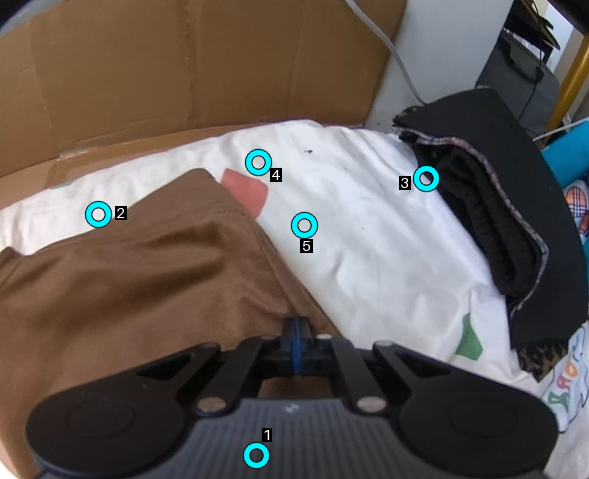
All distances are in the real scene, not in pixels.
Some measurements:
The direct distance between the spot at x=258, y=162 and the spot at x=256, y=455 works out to 0.233 m.
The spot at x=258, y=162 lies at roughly 0.237 m from the camera.
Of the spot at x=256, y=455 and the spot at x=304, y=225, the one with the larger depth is the spot at x=304, y=225.
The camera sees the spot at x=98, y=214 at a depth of 0.183 m.
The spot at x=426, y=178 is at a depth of 0.261 m.
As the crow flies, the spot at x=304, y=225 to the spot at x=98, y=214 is 0.174 m.
